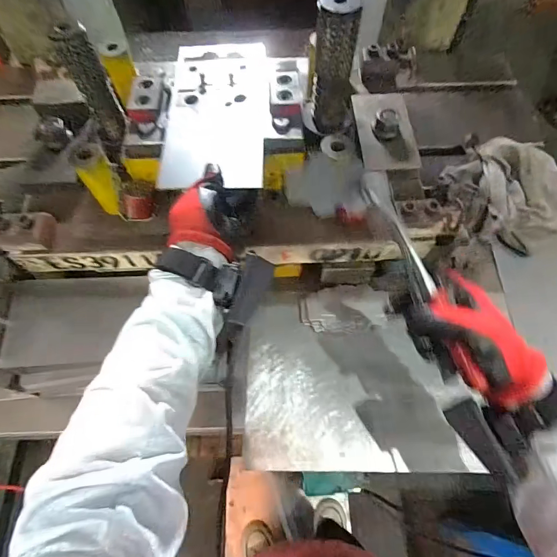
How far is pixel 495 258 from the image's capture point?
0.618 metres

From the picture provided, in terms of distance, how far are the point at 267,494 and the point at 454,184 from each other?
3.652ft

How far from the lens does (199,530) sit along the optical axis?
1.125m

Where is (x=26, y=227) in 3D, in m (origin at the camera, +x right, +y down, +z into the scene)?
(-0.320, -0.064, 0.463)

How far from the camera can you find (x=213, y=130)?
1.519ft

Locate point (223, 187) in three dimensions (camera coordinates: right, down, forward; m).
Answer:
(-0.062, -0.102, 0.409)

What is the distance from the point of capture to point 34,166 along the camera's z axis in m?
0.519

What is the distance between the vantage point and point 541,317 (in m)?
0.574

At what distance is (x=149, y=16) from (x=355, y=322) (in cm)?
194.3

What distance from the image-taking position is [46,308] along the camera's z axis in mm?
527

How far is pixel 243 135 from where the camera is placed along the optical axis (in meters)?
0.458

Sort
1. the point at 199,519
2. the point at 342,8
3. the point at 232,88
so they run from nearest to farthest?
the point at 342,8, the point at 232,88, the point at 199,519

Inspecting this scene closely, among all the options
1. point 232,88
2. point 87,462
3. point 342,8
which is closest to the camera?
point 87,462

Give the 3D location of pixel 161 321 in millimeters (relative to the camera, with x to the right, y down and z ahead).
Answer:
(-94, 34, 293)

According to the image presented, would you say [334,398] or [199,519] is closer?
[334,398]

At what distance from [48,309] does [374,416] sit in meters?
0.493

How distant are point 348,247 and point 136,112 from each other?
32.6 cm

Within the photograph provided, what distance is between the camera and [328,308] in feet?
1.825

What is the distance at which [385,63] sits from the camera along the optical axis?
0.596m

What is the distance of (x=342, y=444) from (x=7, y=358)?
456mm

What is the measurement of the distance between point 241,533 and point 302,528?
189mm

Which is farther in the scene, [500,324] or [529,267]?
[529,267]

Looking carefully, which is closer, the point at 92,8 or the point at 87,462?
the point at 87,462
